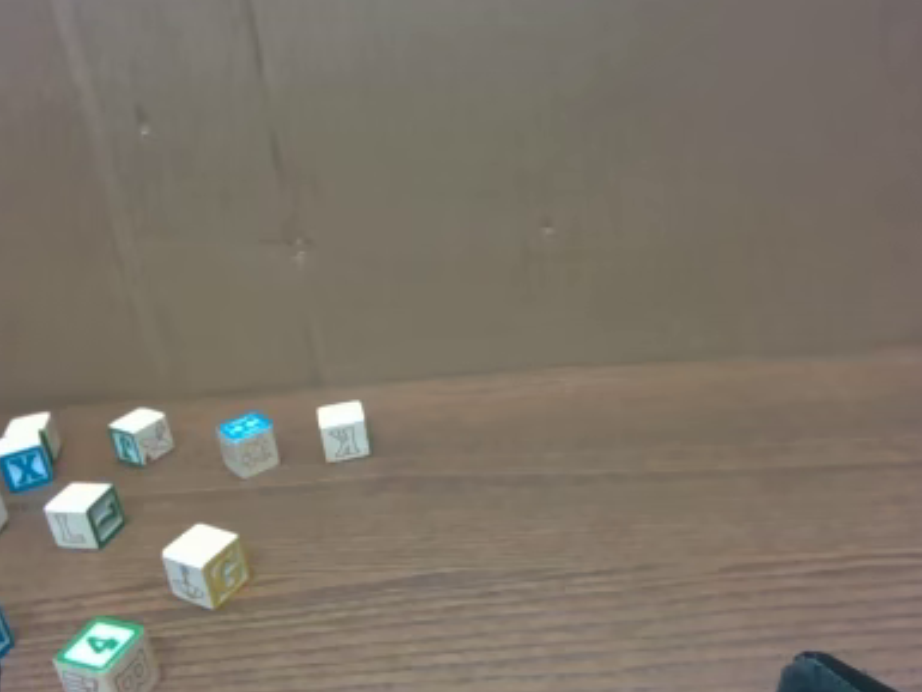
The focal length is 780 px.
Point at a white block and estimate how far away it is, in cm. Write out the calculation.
Pixel: (207, 568)
Endpoints: (175, 592), (238, 537)
Size in the image = √((238 − 175)² + (592 − 537)²) = 84 px
True size ≈ 4.5 cm
Depth = focal length × true size / size in the image = 780 × 4.5 / 84 = 41.8 cm
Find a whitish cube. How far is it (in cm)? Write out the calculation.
Pixel: (85, 513)
Endpoints: (85, 482), (85, 547)
Size in the image = 547 − 482 = 65 px
True size ≈ 3.9 cm
Depth = focal length × true size / size in the image = 780 × 3.9 / 65 = 46.8 cm
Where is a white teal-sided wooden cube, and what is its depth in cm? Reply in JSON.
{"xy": [106, 662], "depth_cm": 33.5}
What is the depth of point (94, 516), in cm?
46.7
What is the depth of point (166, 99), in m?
0.572
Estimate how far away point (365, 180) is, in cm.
58.1
